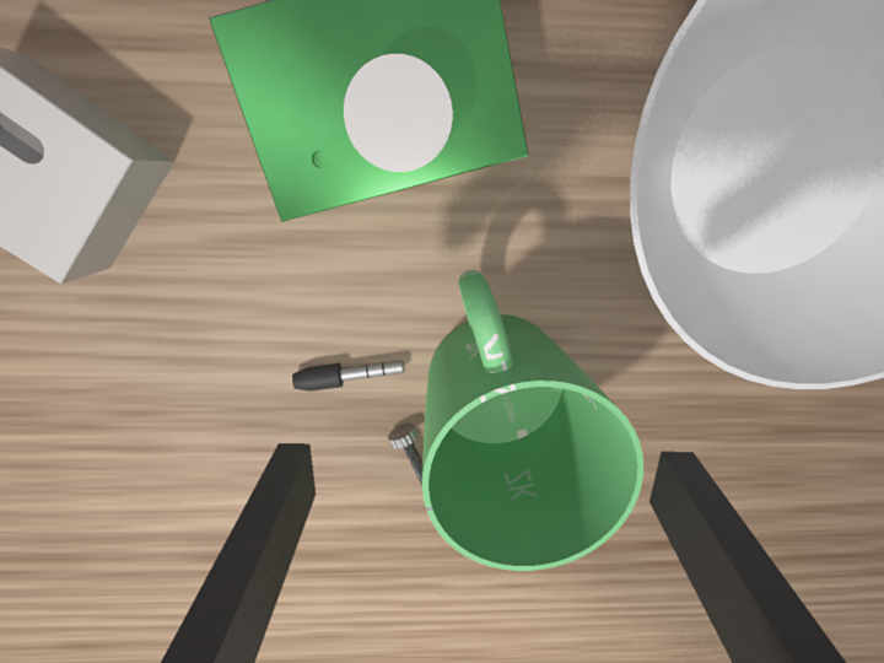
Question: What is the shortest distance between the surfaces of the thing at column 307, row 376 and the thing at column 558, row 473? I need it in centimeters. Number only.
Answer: 1.1

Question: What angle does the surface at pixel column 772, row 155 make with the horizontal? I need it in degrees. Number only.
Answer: 0

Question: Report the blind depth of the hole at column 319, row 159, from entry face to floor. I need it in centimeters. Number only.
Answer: 0.3

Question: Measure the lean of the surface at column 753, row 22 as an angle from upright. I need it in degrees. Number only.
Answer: 40

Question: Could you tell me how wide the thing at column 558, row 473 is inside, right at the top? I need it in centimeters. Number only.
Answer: 6.8

